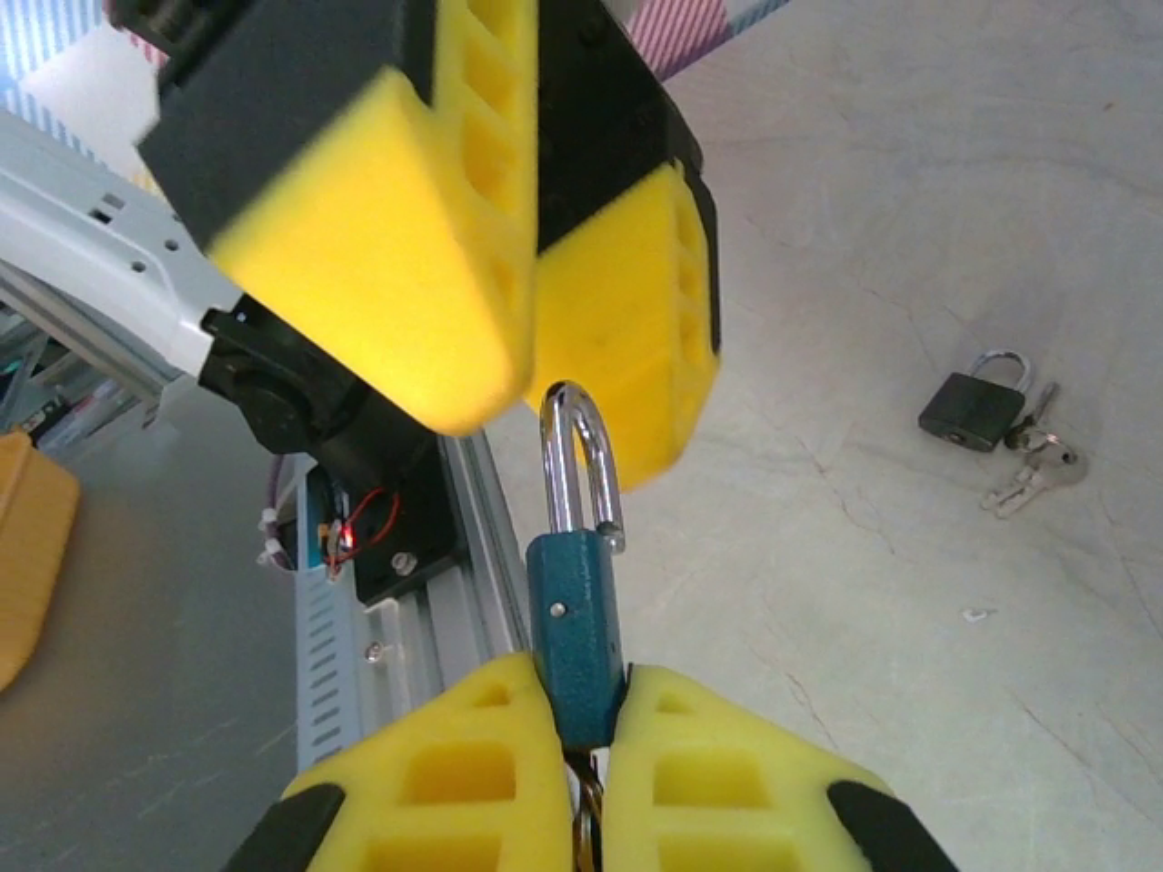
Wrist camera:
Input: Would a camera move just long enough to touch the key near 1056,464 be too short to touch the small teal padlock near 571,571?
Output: No.
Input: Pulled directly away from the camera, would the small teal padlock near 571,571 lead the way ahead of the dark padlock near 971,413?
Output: No.
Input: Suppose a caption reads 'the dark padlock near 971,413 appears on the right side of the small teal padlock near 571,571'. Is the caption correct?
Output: Yes.
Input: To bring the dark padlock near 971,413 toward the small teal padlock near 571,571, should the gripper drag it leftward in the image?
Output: Yes.
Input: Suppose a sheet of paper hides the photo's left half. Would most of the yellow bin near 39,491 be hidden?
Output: Yes.
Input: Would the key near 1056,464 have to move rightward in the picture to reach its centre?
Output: No.
